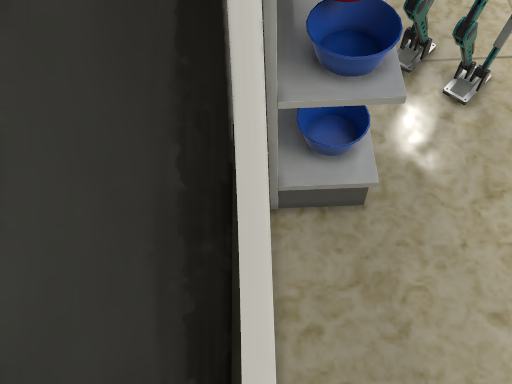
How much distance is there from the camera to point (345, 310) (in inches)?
64.24

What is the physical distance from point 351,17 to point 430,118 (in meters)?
0.773

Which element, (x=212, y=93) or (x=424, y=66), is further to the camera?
(x=424, y=66)

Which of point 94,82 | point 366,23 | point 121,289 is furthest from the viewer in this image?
point 366,23

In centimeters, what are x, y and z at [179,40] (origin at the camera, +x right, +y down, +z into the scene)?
(-12.9, -25.5, 82.3)

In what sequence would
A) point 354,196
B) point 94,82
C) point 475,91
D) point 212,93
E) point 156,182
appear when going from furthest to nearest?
point 475,91 > point 354,196 > point 212,93 > point 156,182 > point 94,82

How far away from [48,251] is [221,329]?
1045 mm

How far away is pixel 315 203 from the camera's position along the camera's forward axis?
5.945 ft

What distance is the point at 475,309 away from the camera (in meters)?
1.615

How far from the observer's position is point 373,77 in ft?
4.445

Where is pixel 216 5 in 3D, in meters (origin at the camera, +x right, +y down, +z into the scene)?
(-0.122, -0.577, 1.513)

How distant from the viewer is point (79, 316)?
0.356 meters

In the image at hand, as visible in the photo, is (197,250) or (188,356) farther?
(197,250)

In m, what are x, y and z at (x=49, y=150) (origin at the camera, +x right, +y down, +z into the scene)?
(-0.134, -0.027, 0.317)

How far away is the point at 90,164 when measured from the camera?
38.9cm

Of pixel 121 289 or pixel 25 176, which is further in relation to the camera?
pixel 121 289

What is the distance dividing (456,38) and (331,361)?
3.946 ft

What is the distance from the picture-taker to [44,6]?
318mm

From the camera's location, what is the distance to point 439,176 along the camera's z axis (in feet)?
6.172

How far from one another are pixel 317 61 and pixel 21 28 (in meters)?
1.184

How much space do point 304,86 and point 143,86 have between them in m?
0.841

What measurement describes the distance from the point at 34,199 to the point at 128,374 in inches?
9.58

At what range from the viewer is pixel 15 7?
281mm
